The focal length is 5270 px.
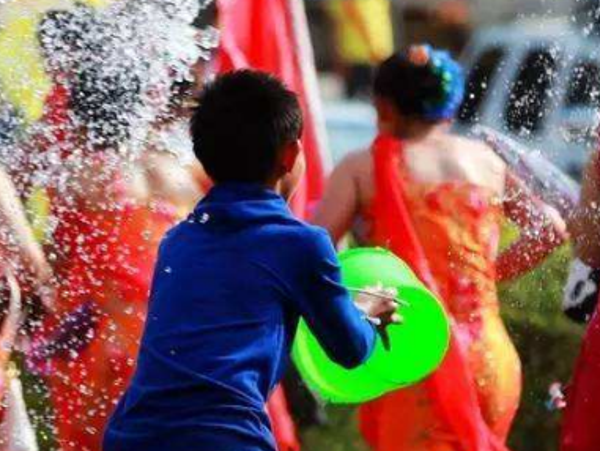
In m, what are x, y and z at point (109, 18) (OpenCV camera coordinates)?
(-0.53, -0.58, 14.74)

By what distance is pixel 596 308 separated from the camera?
44.0 ft

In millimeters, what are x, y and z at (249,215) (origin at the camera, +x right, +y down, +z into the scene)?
(-98, -20, 10198)

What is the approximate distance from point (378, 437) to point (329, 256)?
4797 mm

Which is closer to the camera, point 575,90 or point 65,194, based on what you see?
point 65,194

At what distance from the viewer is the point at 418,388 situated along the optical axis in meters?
14.6

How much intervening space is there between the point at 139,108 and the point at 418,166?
824 mm

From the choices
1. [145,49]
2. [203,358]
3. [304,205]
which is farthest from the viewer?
[304,205]

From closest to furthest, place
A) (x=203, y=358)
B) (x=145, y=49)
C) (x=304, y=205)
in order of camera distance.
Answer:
(x=203, y=358) < (x=145, y=49) < (x=304, y=205)

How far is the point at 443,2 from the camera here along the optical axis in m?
51.5

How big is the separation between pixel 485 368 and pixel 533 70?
617 centimetres

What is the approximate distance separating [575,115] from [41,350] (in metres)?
14.0

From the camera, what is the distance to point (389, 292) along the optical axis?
10.8 meters

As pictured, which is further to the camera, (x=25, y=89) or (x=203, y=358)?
(x=25, y=89)

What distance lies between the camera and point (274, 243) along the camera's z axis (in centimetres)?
1012

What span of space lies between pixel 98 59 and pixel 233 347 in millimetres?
4575

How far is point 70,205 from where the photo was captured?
51.9ft

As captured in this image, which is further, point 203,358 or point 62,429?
point 62,429

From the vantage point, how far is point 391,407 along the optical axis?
14.8 m

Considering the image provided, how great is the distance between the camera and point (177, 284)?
1022 centimetres

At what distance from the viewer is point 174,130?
51.4 ft

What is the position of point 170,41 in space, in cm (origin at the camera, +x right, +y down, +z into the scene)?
(-36, -51, 1472)

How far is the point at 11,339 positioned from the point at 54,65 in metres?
0.77
